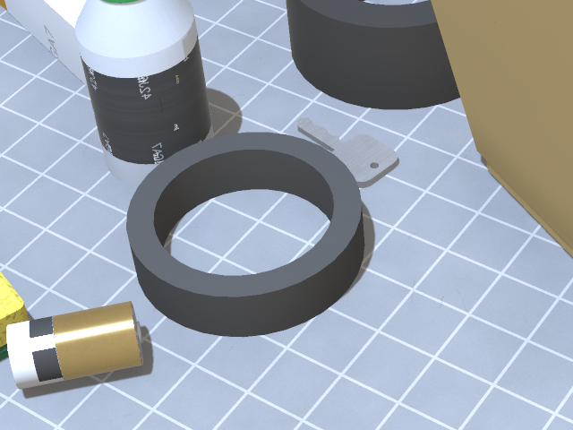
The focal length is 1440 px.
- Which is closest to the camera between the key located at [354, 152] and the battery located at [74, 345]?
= battery
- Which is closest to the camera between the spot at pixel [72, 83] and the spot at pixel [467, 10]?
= spot at pixel [467, 10]
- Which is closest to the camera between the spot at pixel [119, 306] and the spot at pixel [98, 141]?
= spot at pixel [119, 306]
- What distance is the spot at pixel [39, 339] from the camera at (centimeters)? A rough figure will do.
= 56
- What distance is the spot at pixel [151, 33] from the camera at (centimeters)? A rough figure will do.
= 60
